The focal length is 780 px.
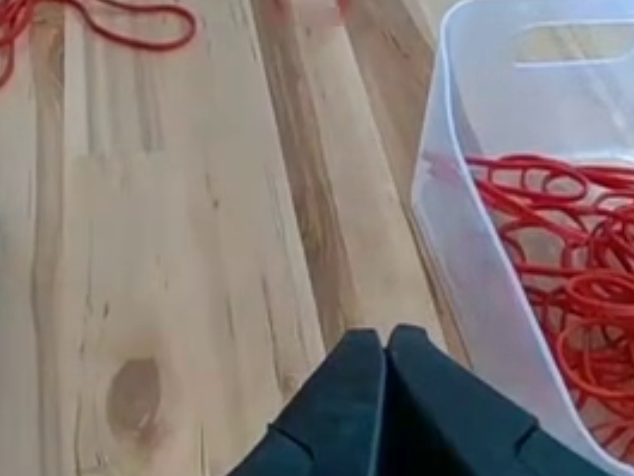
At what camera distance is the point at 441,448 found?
7.2cm

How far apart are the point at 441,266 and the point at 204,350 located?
0.312 feet

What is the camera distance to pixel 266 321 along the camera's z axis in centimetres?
27.4

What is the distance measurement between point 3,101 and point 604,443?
0.863 feet

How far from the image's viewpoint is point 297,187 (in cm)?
31.4

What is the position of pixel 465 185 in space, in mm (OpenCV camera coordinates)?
(48, -17, 252)

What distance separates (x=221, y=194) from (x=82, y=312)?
0.072 meters

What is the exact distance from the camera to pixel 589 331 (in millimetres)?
278

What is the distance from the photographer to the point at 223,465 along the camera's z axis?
0.241 meters

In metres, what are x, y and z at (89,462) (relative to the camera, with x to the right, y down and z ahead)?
(-0.069, 0.068, 0.236)

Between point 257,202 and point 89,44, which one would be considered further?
point 89,44

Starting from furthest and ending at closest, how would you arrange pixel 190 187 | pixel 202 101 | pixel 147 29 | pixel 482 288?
pixel 147 29 > pixel 202 101 > pixel 190 187 > pixel 482 288

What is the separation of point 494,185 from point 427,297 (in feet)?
0.189

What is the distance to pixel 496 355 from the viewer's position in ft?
0.838

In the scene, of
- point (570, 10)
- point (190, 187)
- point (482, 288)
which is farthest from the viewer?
point (190, 187)

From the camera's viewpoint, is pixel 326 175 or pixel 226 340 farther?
pixel 326 175

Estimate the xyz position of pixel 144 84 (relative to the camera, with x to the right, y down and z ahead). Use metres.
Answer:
(-0.075, -0.066, 0.337)

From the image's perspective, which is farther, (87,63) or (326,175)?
(87,63)

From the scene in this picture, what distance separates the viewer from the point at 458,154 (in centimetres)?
25.6

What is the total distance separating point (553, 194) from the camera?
0.308 metres

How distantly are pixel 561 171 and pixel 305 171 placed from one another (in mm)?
105

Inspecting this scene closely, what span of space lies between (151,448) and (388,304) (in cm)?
9.8

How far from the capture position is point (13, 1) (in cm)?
35.5
